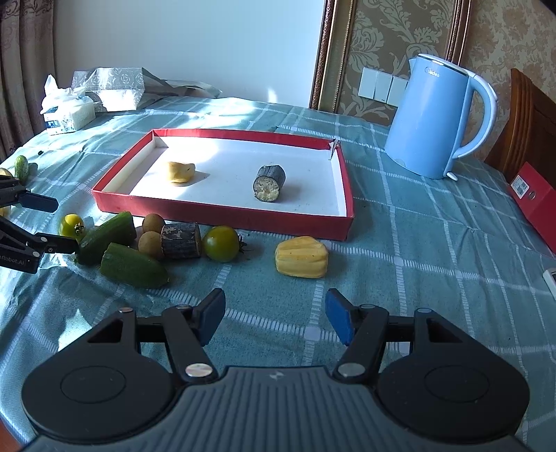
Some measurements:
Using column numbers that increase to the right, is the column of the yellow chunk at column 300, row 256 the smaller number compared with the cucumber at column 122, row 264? no
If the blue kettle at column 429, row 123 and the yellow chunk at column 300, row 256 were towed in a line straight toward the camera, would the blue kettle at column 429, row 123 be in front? no
